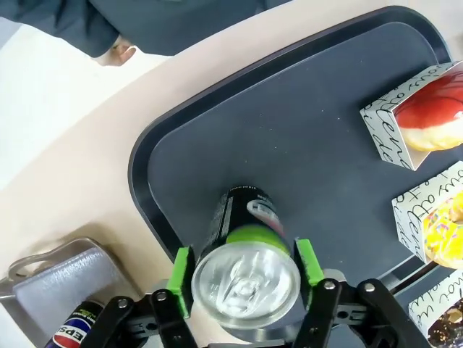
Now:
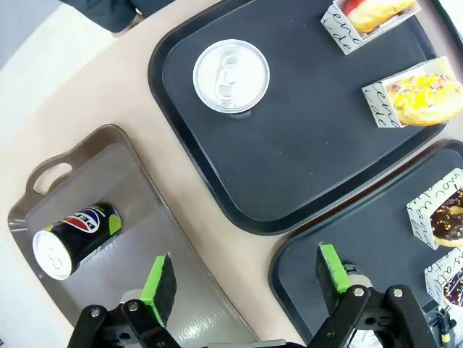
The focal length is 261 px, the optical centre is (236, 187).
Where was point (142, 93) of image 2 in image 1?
[122, 196]
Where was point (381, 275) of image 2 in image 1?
out of view
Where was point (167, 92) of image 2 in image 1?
[151, 201]
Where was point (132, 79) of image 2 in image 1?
[107, 176]
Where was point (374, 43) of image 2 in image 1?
hidden
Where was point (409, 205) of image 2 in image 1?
[408, 306]
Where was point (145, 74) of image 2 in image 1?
[122, 172]
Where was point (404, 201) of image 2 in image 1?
[404, 302]
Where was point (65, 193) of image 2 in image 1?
[49, 281]
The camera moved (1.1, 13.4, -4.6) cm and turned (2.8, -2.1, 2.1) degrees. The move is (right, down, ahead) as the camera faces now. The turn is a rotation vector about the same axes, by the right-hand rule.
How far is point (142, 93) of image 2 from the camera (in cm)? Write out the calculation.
Same point in image 1: (122, 196)
Lens distortion: too large to triangulate
Depth by eye ≈ 28.1 cm
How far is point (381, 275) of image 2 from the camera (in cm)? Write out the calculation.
Same point in image 1: out of view, so can't triangulate
Depth by eye ≈ 31.8 cm
